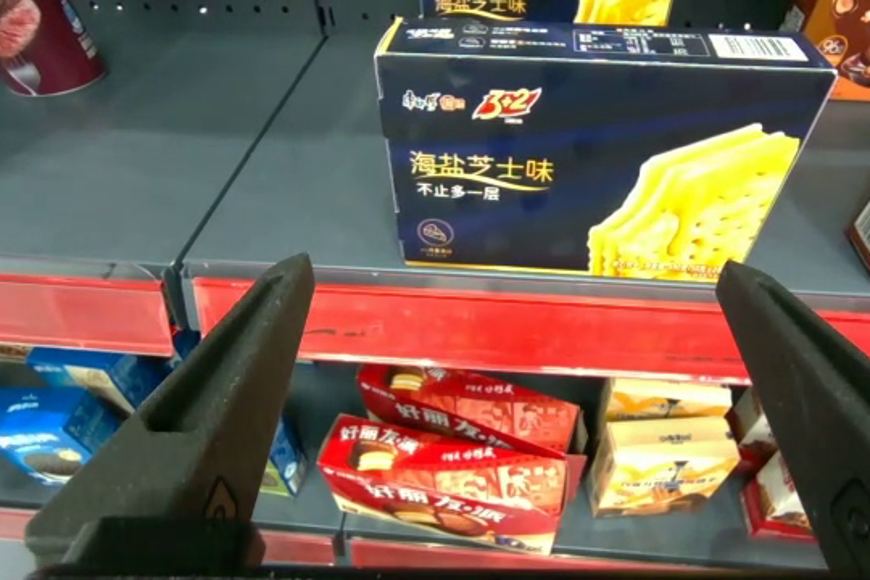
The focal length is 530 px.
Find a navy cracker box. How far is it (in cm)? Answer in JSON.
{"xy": [598, 142], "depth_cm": 19.5}
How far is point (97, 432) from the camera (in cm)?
53.0
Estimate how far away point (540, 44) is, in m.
0.182
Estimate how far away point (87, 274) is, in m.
0.253
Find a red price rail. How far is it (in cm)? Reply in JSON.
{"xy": [476, 319], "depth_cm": 24.6}
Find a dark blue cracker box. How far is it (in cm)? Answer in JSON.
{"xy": [45, 426], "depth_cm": 49.3}
